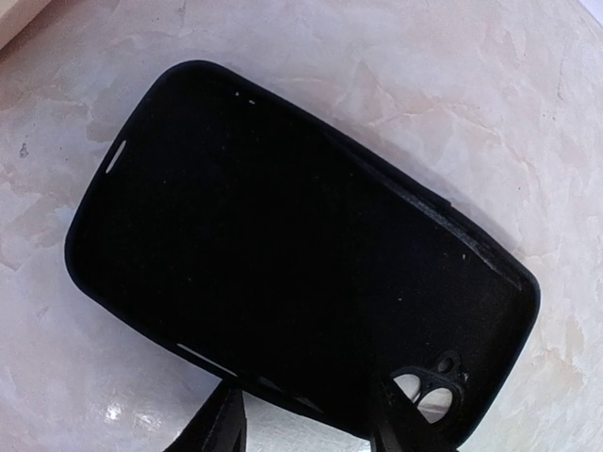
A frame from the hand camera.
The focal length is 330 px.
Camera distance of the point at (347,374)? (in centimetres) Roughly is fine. 10 centimetres
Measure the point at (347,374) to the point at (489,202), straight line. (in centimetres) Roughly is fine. 8 centimetres
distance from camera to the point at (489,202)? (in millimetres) 109 millimetres
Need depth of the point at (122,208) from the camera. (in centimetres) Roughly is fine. 9 centimetres
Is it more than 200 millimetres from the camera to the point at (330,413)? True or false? False
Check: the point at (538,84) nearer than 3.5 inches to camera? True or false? False
